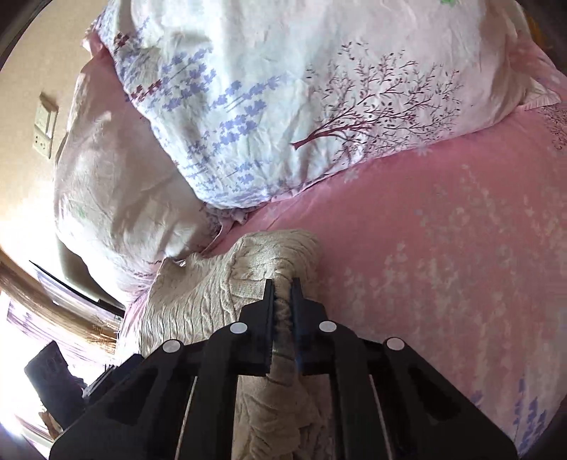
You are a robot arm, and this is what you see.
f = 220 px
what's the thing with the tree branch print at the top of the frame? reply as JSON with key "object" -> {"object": "pillow"}
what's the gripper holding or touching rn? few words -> beige knit cloth item
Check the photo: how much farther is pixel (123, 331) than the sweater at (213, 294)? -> 305 mm
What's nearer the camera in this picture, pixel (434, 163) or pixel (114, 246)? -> Pixel (434, 163)
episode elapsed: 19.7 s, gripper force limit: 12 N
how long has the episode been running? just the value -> 19.7 s
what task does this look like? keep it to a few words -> handling fabric on a bed
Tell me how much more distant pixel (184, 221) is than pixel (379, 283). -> 129 mm
